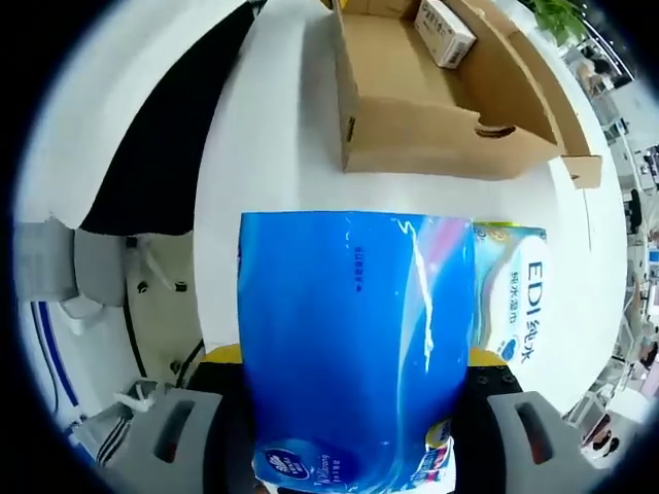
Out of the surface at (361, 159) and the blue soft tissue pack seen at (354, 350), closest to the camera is the blue soft tissue pack seen at (354, 350).
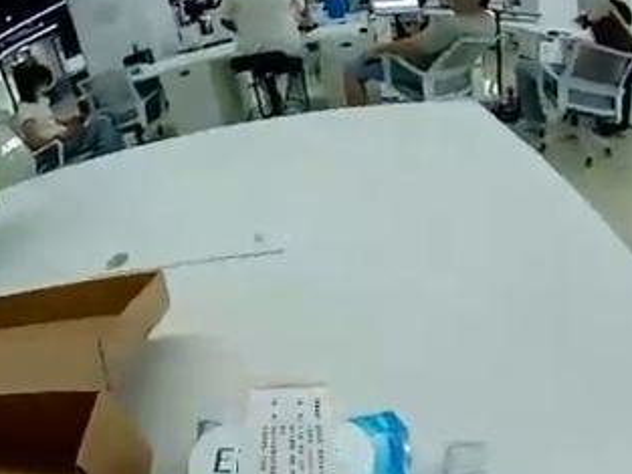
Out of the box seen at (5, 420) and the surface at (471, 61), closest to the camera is the box seen at (5, 420).
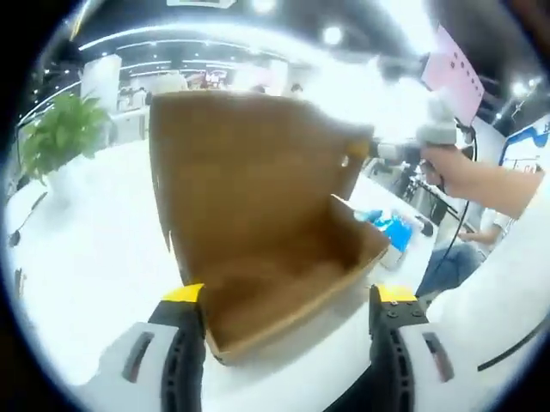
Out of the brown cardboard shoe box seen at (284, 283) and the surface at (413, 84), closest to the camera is the brown cardboard shoe box seen at (284, 283).
